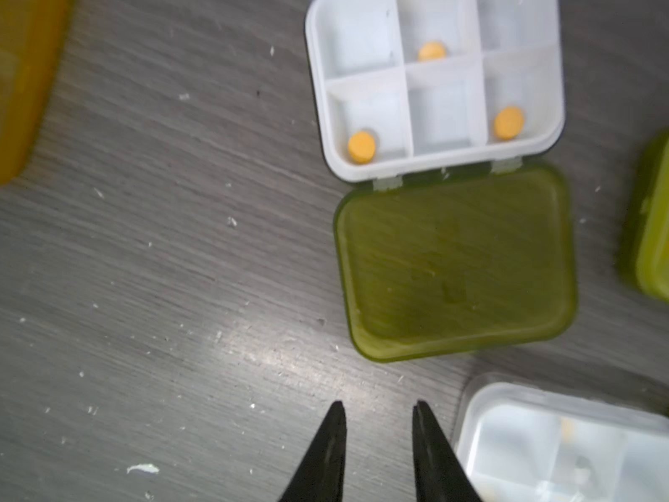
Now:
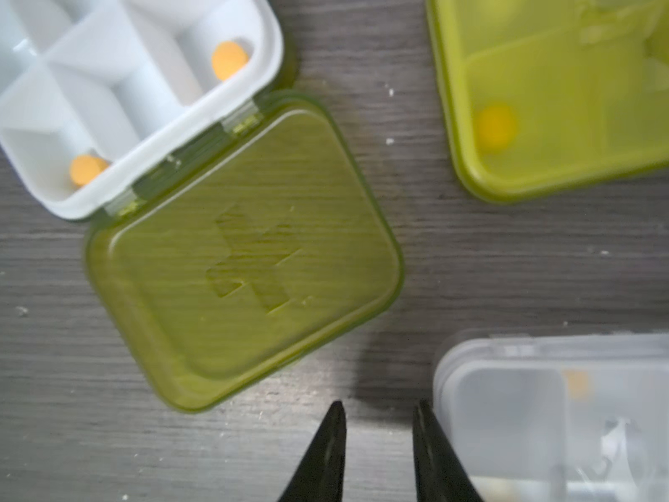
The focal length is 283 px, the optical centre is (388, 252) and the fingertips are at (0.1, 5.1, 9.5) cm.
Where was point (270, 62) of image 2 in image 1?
[548, 141]
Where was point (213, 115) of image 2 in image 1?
[491, 156]
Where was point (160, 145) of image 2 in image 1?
[444, 160]
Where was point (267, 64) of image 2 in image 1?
[545, 142]
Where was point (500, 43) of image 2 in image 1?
out of view
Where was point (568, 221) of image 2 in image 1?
out of view
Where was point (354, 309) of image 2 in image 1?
[512, 328]
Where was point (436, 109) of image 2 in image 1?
[622, 215]
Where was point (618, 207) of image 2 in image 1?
out of view
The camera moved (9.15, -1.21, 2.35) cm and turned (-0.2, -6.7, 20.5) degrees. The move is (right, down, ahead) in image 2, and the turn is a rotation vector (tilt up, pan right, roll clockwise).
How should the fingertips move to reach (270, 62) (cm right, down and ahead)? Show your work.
Same point in image 1: (548, 141)
Lens distortion: small
With the camera's turn undone = (548, 141) rotated by (0.2, 6.7, -20.5) degrees = (540, 74)
Disparity in x = 540 - 270 = 270 px
Pixels from centre = 540 - 388 = 152 px
Depth = (focal length * move right - pixels from centre * move ahead) / disparity = (283 * 9.15 - 152 * 2.35) / 270 = (2589.45 - 357.2) / 270 = 2232.25 / 270 = 8.3 cm
Right of the camera ~ -3.4 cm
Down from the camera ~ -5.2 cm
From the fingertips = (right, down, depth) - fingertips = (-3.4, -5.2, 8.3) - (0.1, 5.1, 9.5) = (-3.5, -10.3, -1.2) cm
Is that point where the fingertips would close? no
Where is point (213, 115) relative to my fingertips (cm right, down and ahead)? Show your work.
Same point in image 1: (491, 156)
Lens distortion: small
With the camera's turn undone = (491, 156) rotated by (0.2, 6.7, -20.5) degrees = (487, 113)
Disparity in x = 487 - 213 = 274 px
Pixels from centre = 487 - 388 = 99 px
Depth = (focal length * move right - pixels from centre * move ahead) / disparity = (283 * 9.15 - 99 * 2.35) / 274 = (2589.45 - 232.65) / 274 = 2356.8 / 274 = 8.6 cm
Right of the camera ~ -5.3 cm
Down from the camera ~ -3.9 cm
From the fingertips = (right, down, depth) - fingertips = (-5.3, -3.9, 8.6) - (0.1, 5.1, 9.5) = (-5.4, -9.0, -0.9) cm
Is that point where the fingertips would close? no
